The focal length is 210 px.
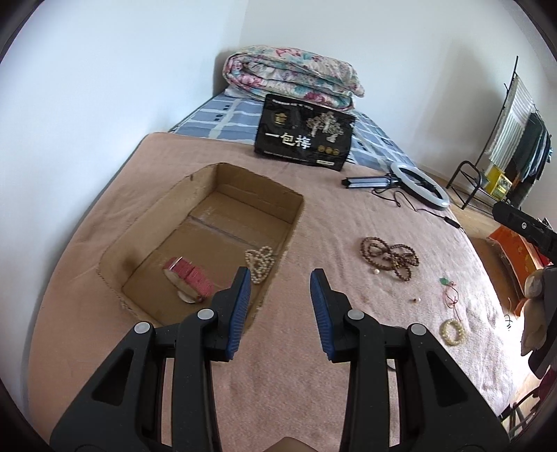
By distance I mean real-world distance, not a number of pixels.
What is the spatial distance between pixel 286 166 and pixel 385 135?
0.93m

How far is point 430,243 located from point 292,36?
1501 mm

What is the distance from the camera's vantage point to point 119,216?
28.8cm

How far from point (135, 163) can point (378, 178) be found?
0.60 metres

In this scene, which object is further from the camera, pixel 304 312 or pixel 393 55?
pixel 393 55

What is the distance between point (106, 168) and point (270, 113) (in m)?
0.39

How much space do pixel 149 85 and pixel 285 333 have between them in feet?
1.99

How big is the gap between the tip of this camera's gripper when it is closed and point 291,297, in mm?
152

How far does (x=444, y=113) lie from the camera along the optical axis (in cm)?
134.6

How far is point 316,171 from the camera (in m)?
0.52

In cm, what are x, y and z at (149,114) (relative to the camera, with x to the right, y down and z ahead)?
(-34.5, -27.9, 44.7)

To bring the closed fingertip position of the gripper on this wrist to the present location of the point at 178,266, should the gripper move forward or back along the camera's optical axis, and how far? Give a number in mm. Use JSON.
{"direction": "forward", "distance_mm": 65}

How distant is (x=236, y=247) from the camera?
0.30 metres

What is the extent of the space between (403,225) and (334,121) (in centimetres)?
30.0

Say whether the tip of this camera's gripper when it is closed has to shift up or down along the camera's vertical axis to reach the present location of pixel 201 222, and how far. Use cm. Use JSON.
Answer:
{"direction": "up", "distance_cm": 3.1}

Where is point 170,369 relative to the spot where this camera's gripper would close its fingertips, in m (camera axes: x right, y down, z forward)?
(-0.113, 0.121, 0.031)

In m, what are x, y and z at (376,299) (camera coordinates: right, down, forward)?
(0.147, 0.121, 0.282)

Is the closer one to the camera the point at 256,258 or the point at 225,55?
the point at 256,258

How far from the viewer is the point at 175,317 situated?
0.21 m

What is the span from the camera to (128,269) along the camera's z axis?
0.22m

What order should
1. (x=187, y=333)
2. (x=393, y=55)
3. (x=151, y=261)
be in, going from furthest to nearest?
(x=393, y=55) > (x=151, y=261) > (x=187, y=333)

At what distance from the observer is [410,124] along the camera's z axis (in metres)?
1.48

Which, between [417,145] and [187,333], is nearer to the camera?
[187,333]

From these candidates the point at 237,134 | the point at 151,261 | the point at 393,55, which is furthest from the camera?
the point at 393,55

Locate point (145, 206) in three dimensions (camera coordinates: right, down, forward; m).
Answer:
(-0.230, -0.022, 0.319)

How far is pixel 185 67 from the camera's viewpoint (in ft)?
1.80

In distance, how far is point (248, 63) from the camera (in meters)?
0.85
